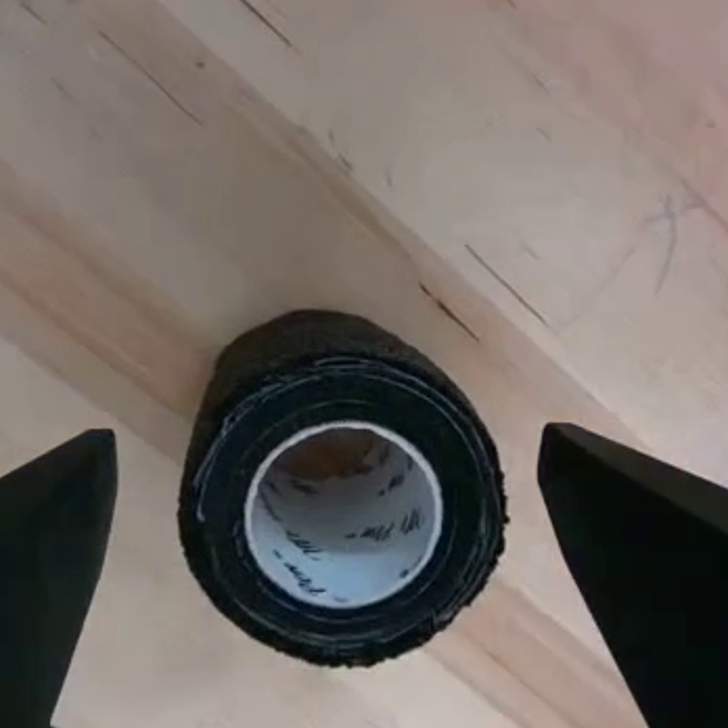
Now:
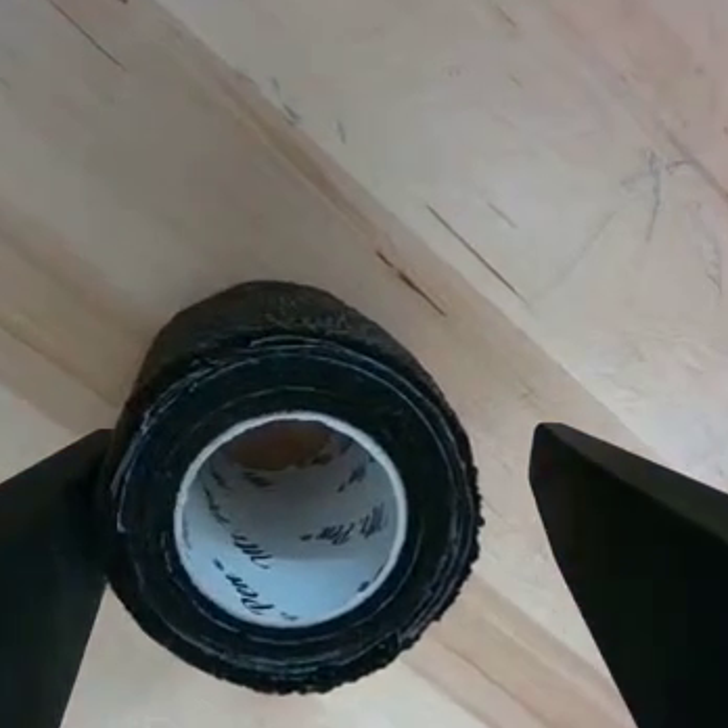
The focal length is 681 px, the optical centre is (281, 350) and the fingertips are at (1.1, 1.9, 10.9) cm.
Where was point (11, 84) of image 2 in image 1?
[102, 136]
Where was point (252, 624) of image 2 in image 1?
[308, 604]
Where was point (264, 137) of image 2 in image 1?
[321, 183]
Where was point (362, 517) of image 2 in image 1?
[402, 518]
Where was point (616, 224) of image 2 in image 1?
[635, 261]
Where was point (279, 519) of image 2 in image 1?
[325, 521]
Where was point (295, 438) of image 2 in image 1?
[344, 447]
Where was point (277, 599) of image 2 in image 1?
[327, 585]
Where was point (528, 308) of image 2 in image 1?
[554, 336]
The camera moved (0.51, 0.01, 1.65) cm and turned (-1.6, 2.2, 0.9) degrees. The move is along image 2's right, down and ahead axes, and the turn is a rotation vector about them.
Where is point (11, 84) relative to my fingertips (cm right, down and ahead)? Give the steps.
Same point in image 1: (102, 136)
Lens distortion: small
Without the rotation = (102, 136) rotated by (1.6, -2.2, -0.9) degrees = (68, 116)
Parallax in x = 68 - 11 = 57 px
Pixels from centre = 68 - 281 = -213 px
Depth = (focal length × move right - pixels from centre × move ahead) / parallax = (681 × 0.51 - (-213) × 1.65) / 57 = (347.31 - (-351.45)) / 57 = 698.76 / 57 = 12.3 cm
Right of the camera = (x - centre x) × depth / focal length = (11 - 281) × 12.3 / 681 = -4.9 cm
Down from the camera = (y - centre y) × depth / focal length = (84 - 350) × 12.3 / 681 = -4.8 cm
From the fingertips = (right, down, depth) - fingertips = (-4.9, -4.8, 12.3) - (1.1, 1.9, 10.9) = (-6.0, -6.7, 1.4) cm
Between the fingers? no
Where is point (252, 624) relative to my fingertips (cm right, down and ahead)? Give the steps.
Same point in image 1: (308, 604)
Lens distortion: small
Without the rotation = (308, 604) rotated by (1.6, -2.2, -0.9) degrees = (285, 582)
Parallax in y = 582 - 624 = -42 px
Pixels from centre = 582 - 350 = 232 px
Depth = (focal length × move down - pixels from centre × move ahead) / parallax = (681 × 0.01 - 232 × 1.65) / (-42) = (6.81 - 382.8) / (-42) = -375.99 / (-42) = 9.0 cm
Right of the camera = (x - centre x) × depth / focal length = (252 - 281) × 9.0 / 681 = -0.4 cm
Down from the camera = (y - centre y) × depth / focal length = (624 - 350) × 9.0 / 681 = 3.6 cm
From the fingertips = (right, down, depth) - fingertips = (-0.4, 3.6, 9.0) - (1.1, 1.9, 10.9) = (-1.5, 1.7, -1.9) cm
Between the fingers? yes
